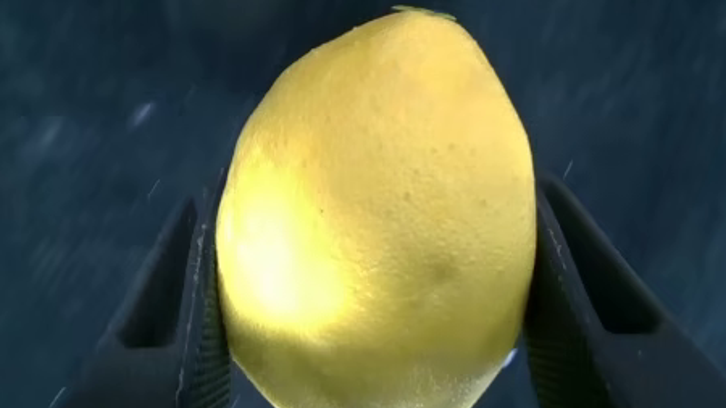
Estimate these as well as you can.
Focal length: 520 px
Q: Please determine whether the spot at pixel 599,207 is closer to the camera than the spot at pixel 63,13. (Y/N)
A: N.
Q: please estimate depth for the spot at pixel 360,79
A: 9.0 centimeters.
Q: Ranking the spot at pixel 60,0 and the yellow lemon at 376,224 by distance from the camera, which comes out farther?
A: The spot at pixel 60,0.
